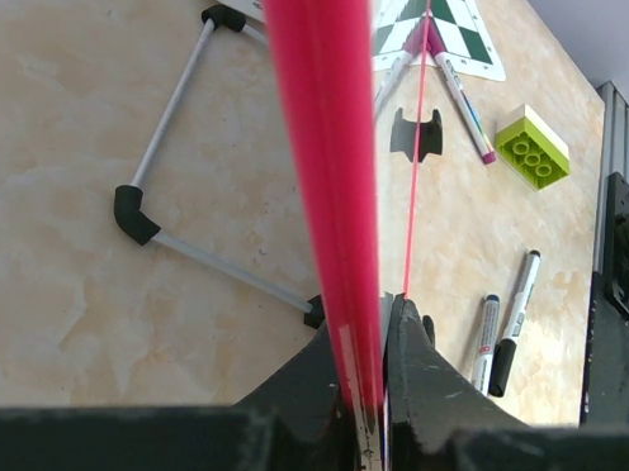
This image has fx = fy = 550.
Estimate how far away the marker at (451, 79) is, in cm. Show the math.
Real size ~ 12.4 cm
Edges: (429, 32), (490, 162)
Size in pixels = sqrt((490 - 429)**2 + (162 - 32)**2) = 144 px
Depth = focal length * real size / size in pixels = 550 * 12.4 / 144 = 47.4 cm
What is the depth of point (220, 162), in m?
0.271
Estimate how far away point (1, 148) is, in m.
0.207
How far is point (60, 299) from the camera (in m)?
0.201
